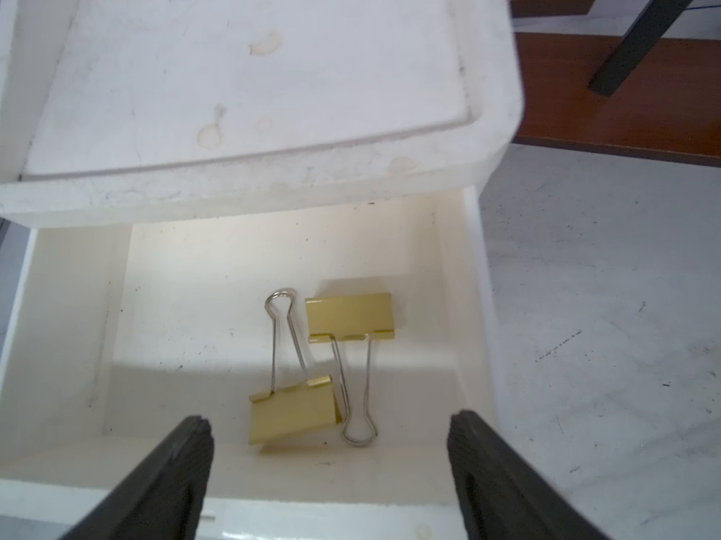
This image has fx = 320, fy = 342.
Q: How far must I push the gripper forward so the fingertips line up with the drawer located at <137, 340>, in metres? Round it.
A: Around 0.11 metres to go.
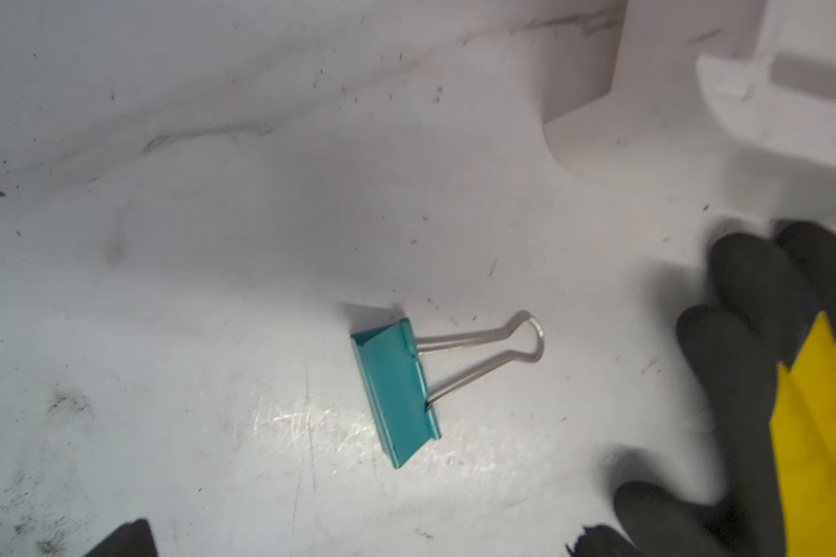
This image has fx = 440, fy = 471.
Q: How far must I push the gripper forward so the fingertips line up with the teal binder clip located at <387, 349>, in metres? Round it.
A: Around 0.09 metres to go.
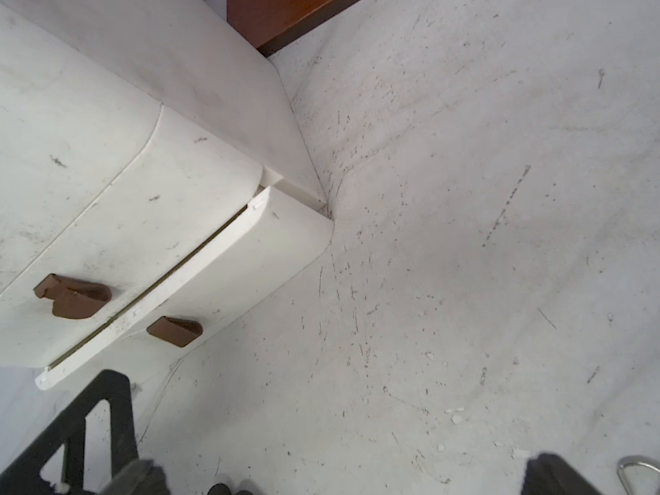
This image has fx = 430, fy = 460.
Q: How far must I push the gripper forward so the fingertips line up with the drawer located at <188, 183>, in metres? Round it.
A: Around 0.16 metres to go.
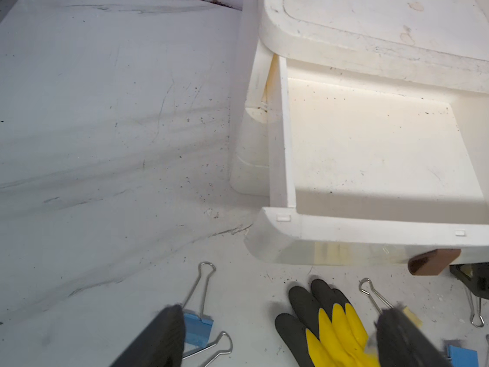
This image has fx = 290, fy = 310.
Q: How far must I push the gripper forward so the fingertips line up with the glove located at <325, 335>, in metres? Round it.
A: Around 0.15 metres to go.
